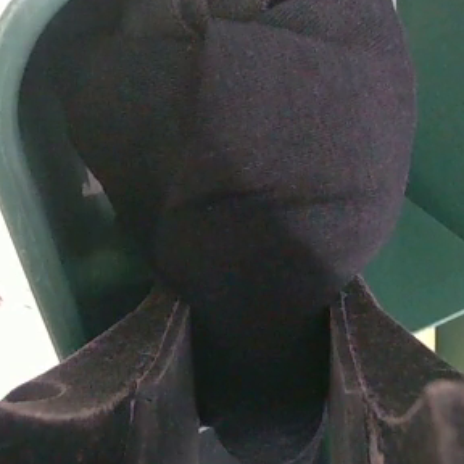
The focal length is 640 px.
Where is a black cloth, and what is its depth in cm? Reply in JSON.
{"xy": [240, 116], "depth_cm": 9.6}
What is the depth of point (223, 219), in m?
0.103
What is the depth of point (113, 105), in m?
0.107
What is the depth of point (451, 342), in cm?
24.2
